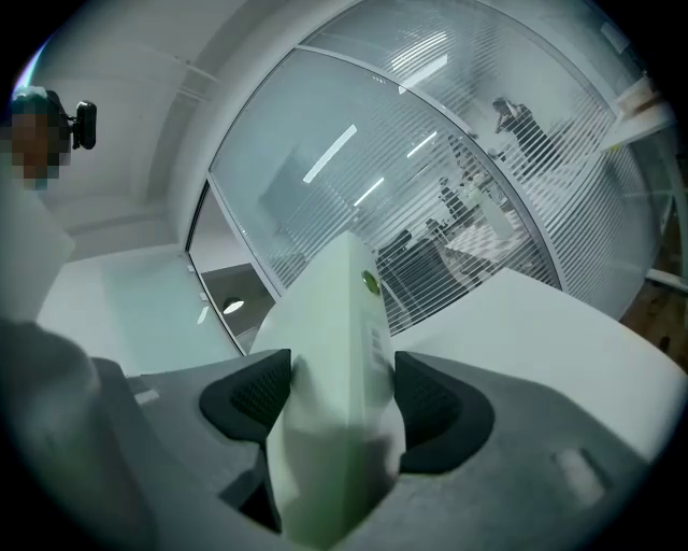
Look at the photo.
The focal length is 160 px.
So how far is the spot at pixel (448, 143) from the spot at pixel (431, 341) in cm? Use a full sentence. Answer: Going straight from the spot at pixel (448, 143) to the spot at pixel (431, 341) covers 62.8 cm.
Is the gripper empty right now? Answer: No
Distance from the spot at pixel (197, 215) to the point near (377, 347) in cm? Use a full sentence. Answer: The distance of the point near (377, 347) from the spot at pixel (197, 215) is about 169.6 cm.
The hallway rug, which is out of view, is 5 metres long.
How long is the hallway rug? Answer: The hallway rug is 5 metres long.
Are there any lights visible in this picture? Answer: Yes
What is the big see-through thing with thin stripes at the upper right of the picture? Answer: A glass partition wall
